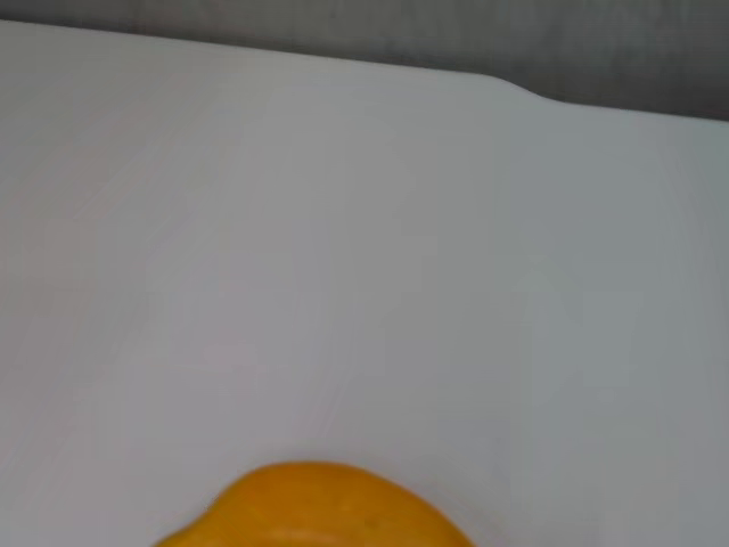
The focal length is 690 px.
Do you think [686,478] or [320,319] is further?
[320,319]

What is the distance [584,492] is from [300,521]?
0.397 ft

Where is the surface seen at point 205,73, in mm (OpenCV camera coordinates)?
(-108, -145, 499)

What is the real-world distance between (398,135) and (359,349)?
17.9 cm

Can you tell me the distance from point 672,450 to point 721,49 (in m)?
0.303

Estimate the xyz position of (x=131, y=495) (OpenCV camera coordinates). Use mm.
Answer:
(-91, 88, 282)

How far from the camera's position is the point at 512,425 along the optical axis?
314 millimetres

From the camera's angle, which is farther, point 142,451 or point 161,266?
point 161,266

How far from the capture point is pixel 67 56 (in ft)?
1.667

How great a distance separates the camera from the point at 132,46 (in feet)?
1.708

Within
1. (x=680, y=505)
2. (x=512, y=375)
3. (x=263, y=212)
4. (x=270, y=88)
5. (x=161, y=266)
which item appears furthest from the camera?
(x=270, y=88)

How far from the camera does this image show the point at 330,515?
0.262 meters

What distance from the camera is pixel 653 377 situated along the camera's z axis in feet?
1.106

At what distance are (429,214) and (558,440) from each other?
156mm

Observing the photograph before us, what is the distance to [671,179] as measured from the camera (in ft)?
1.440

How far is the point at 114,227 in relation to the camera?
1.280ft

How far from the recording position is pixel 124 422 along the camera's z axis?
1.001 feet

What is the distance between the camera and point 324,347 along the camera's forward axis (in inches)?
13.37

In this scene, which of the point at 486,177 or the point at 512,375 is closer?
the point at 512,375

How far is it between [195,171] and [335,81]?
0.132 meters

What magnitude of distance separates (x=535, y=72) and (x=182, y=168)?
0.869 feet

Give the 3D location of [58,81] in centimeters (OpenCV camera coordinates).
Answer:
(-20.7, -13.6, 48.6)

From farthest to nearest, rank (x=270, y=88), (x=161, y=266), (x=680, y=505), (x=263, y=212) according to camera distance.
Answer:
(x=270, y=88) → (x=263, y=212) → (x=161, y=266) → (x=680, y=505)
